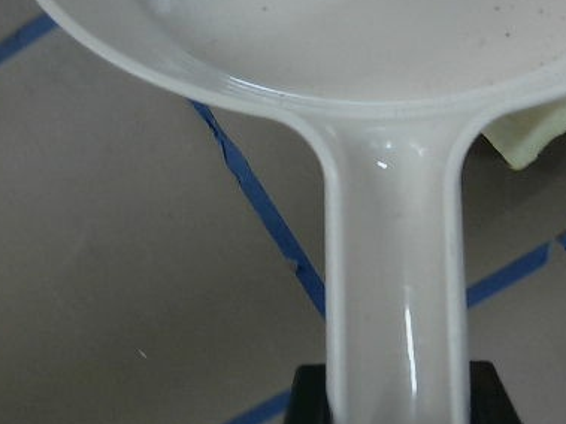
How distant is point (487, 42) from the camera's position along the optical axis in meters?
0.212

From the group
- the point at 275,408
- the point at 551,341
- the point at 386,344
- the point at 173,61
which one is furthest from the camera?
the point at 275,408

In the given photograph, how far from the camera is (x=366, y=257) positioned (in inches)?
6.49

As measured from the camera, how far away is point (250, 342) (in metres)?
0.378

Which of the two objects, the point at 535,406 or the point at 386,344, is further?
the point at 535,406

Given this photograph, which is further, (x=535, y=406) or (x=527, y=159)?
(x=535, y=406)

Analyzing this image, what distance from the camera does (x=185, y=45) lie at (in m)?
0.223

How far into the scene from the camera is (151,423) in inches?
15.49

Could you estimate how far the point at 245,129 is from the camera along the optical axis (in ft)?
1.183

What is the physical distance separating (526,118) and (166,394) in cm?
23.7

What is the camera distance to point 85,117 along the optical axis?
0.372 meters

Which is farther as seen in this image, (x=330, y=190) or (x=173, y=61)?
(x=173, y=61)

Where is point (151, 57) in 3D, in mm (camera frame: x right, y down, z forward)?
(-38, -45, 202)

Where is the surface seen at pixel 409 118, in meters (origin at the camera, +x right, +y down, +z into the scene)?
(0.032, -0.024, 0.174)

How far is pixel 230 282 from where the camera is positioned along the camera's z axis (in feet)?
1.228

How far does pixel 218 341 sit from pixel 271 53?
7.89 inches

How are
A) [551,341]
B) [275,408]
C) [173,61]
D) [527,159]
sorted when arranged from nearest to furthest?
[173,61] → [527,159] → [551,341] → [275,408]

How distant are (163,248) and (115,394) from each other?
8.6 centimetres

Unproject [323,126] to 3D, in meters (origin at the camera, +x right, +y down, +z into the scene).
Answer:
(0.010, -0.022, 0.176)

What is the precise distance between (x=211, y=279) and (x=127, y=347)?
2.35 inches

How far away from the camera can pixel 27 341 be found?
0.397 meters

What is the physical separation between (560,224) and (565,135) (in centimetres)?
4.5

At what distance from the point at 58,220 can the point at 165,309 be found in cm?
7.4
